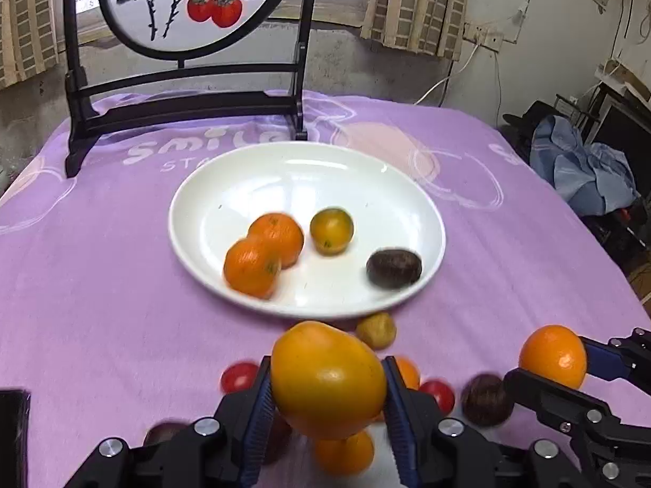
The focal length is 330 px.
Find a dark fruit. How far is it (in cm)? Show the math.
Pixel: (394, 268)
Opposite edges: (365, 269), (422, 269)
Apparent size = 422 - 365 = 57 px
Real size: about 4.5 cm
Distance = focal length * real size / apparent size = 330 * 4.5 / 57 = 26.1 cm
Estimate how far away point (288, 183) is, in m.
0.352
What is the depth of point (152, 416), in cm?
18.1
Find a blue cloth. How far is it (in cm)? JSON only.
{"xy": [582, 165], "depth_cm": 81.8}
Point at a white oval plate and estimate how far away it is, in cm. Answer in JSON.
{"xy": [227, 192], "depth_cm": 32.7}
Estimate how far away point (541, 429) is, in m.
0.207
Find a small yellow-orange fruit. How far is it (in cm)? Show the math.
Pixel: (331, 231)
Opposite edges: (332, 207), (332, 256)
Apparent size = 256 - 207 = 49 px
Real size: about 4.2 cm
Distance = focal length * real size / apparent size = 330 * 4.2 / 49 = 28.3 cm
